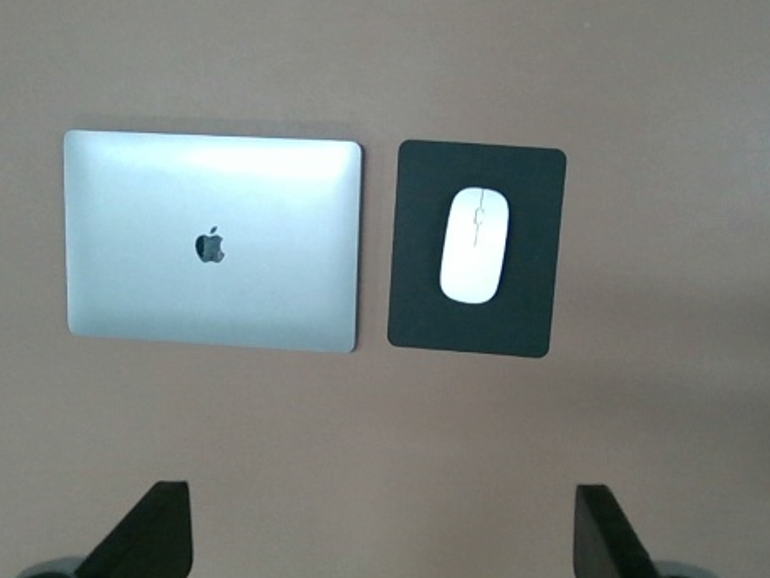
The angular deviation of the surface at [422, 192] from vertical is 90°.
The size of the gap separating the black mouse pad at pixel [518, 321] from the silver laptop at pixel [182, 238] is 3 centimetres.
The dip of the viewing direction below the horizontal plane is 79°.
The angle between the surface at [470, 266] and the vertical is 87°.
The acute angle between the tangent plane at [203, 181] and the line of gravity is 89°.
